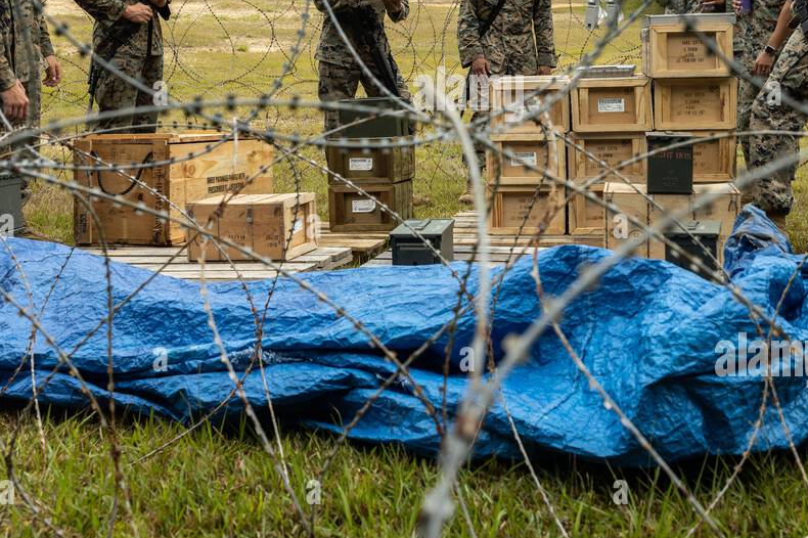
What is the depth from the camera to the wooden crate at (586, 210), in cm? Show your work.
Edges: (586, 184), (586, 237)
True size across the view ≈ 32.9 cm
Size in pixels = 237 - 184 = 53 px
Focal length ≈ 990 px
Depth = focal length * true size / size in pixels = 990 * 32.9 / 53 = 614.5 cm
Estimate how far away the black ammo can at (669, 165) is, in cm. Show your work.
Edges: (669, 135), (669, 195)
True size across the view ≈ 32.2 cm
Size in pixels = 195 - 135 = 60 px
Depth = focal length * true size / size in pixels = 990 * 32.2 / 60 = 531.3 cm
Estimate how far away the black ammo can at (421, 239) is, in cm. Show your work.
Edges: (389, 241), (453, 241)
True size across the view ≈ 31.2 cm
Size in pixels = 453 - 389 = 64 px
Depth = focal length * true size / size in pixels = 990 * 31.2 / 64 = 482.6 cm
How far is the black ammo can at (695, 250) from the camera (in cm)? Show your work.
Edges: (709, 220), (709, 279)
True size across the view ≈ 26.3 cm
Size in pixels = 279 - 220 = 59 px
Depth = focal length * true size / size in pixels = 990 * 26.3 / 59 = 441.3 cm
